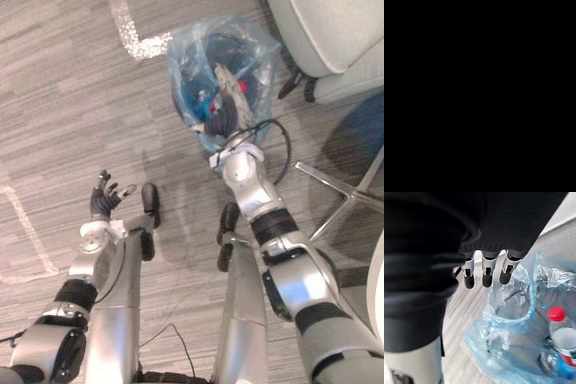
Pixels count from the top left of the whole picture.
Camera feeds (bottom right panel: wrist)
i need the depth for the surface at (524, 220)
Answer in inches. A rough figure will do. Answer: 3 inches
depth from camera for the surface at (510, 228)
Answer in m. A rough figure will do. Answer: 0.07 metres
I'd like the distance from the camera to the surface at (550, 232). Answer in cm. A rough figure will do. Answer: 23 centimetres
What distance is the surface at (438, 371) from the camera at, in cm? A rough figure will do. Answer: 6 centimetres
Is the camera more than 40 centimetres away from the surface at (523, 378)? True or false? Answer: False
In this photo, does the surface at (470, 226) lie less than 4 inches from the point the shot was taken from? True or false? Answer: True
